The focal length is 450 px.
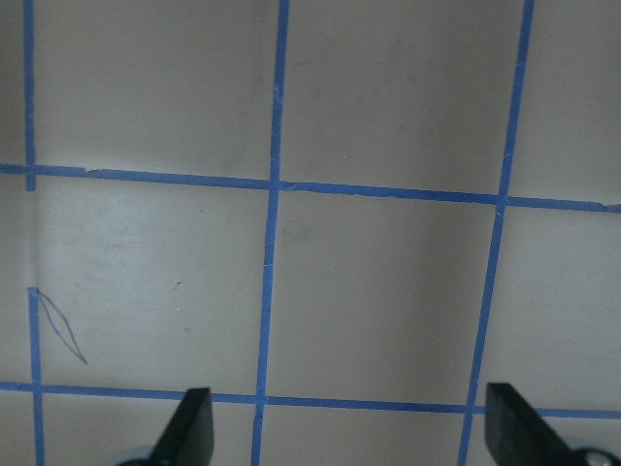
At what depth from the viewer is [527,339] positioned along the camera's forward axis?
50.2cm

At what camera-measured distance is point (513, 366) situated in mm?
507

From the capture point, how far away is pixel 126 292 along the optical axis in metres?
0.480

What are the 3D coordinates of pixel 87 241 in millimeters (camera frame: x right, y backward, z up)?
(-233, -468, -9)

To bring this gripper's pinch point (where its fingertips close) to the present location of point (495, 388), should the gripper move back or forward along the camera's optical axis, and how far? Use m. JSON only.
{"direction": "back", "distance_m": 0.022}

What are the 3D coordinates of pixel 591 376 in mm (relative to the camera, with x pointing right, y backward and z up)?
(318, -512, -163)

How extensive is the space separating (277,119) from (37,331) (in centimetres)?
34.3

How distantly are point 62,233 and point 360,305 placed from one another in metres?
0.321

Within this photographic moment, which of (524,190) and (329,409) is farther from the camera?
(329,409)

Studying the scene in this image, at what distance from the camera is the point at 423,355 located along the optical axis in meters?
0.502

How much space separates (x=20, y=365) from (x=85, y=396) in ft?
0.253

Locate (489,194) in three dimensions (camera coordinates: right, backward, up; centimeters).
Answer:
(18.4, -47.1, 4.0)

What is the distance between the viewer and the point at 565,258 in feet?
1.594

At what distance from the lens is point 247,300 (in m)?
0.485

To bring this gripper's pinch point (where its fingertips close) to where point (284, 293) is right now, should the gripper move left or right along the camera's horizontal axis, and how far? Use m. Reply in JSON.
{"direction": "left", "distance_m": 0.042}

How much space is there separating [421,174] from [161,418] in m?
0.393

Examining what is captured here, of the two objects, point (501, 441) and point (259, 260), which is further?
point (259, 260)

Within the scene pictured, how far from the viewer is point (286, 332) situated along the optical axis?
492 mm

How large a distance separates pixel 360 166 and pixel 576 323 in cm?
30.0

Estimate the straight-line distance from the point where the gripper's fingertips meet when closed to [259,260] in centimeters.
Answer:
32.5

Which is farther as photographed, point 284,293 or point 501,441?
point 284,293

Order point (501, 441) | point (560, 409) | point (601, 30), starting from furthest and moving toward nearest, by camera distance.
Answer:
point (560, 409), point (601, 30), point (501, 441)

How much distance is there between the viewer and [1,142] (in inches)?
17.62

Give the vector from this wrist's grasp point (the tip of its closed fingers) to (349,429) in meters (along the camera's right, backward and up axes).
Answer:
(0.031, -0.356, -0.167)

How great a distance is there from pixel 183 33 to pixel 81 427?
1.442ft

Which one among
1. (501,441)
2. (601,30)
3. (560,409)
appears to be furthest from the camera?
(560,409)

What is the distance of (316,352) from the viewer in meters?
0.498
